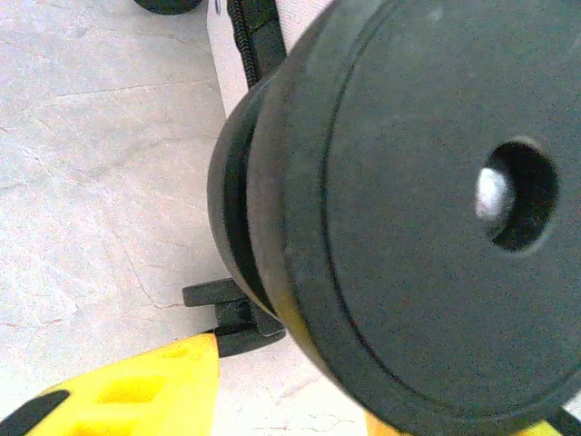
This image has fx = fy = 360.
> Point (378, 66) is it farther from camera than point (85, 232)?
Nope
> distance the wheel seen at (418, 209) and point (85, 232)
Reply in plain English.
I'd say 23.8 cm.
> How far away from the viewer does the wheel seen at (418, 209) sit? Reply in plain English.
About 4.8 cm.
